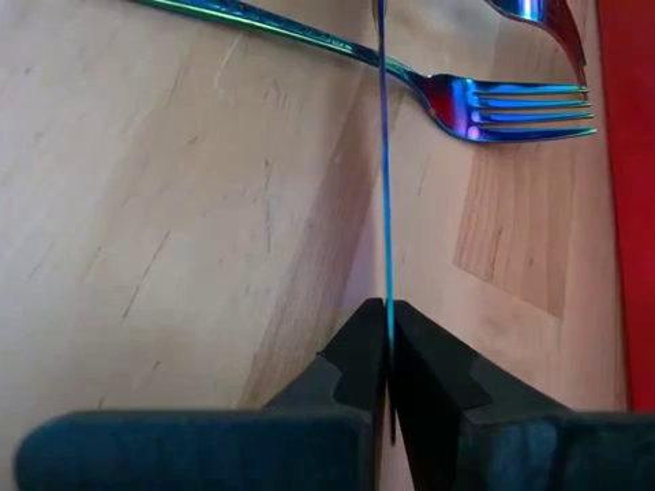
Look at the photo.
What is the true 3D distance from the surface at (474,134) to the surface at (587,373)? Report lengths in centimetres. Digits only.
7.6
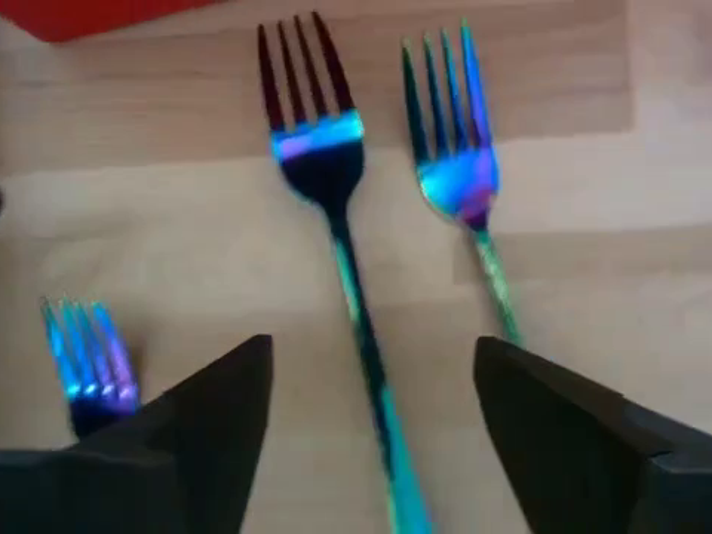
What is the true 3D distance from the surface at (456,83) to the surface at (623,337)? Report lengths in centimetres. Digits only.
9.3
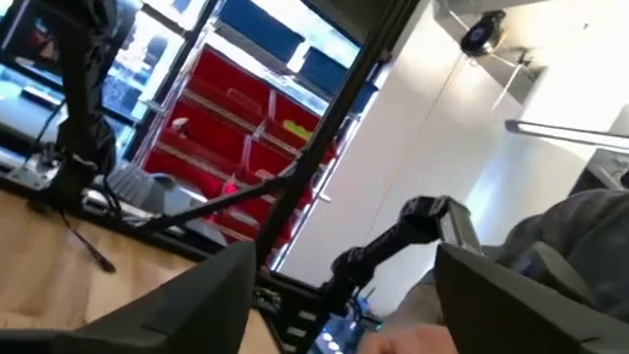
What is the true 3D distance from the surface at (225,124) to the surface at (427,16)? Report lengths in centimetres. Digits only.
173.2
